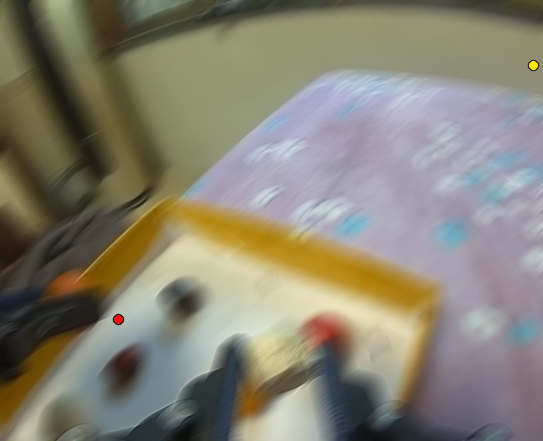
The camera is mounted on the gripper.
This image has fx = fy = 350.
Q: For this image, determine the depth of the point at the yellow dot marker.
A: Roughly 780 mm from the viewpoint.
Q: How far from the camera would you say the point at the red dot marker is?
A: The camera is 247 mm from the point at the red dot marker.
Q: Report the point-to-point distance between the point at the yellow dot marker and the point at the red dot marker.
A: It comes to 1236 mm.
